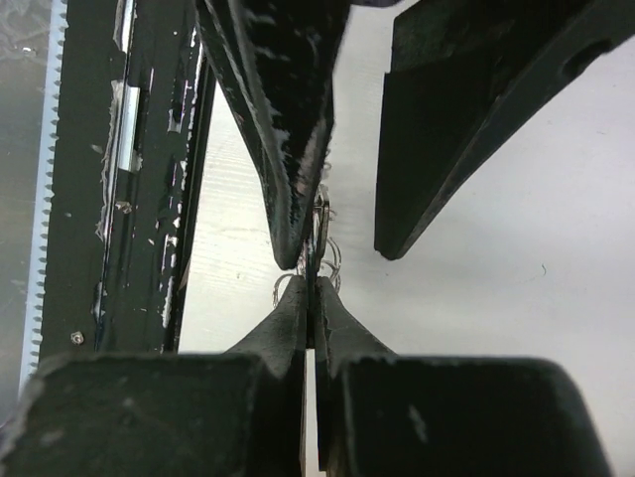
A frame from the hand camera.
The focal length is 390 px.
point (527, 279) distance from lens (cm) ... 33.6
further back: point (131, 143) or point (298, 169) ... point (131, 143)
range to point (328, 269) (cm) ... 33.7
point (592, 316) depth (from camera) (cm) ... 33.9
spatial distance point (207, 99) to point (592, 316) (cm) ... 38.3
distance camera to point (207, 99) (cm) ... 32.2
